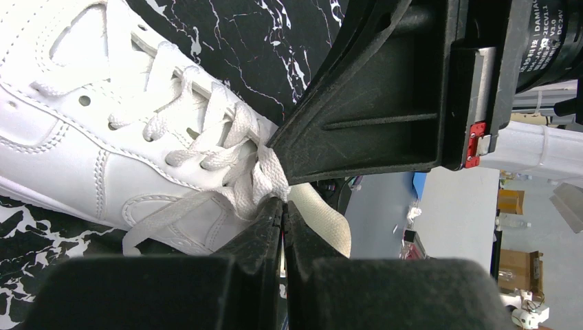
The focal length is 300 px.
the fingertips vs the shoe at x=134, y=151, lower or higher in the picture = Lower.
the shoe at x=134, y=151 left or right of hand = Left.
